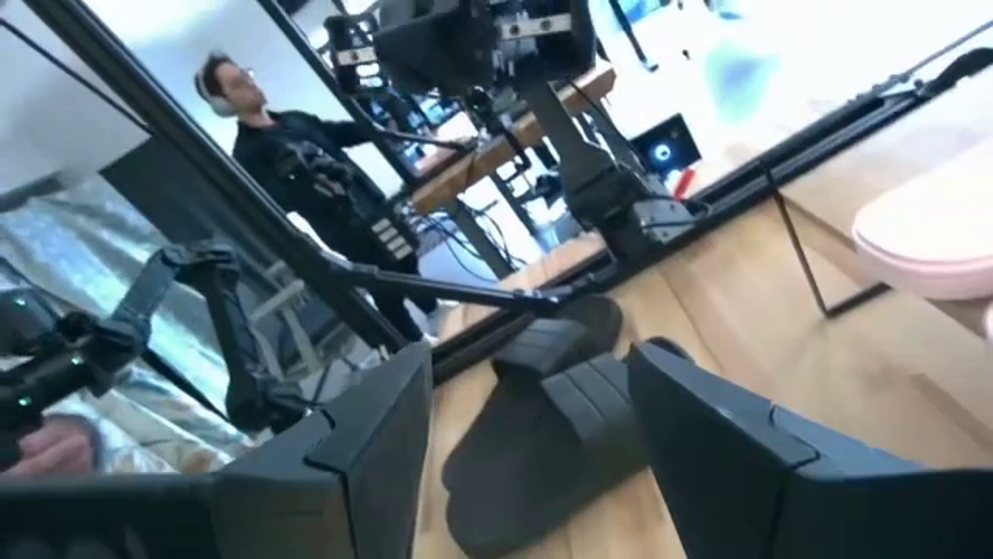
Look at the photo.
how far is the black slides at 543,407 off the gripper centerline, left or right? Just about 0.038 metres right.
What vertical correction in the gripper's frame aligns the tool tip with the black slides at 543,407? It's 0.244 metres down.
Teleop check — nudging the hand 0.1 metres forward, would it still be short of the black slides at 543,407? yes
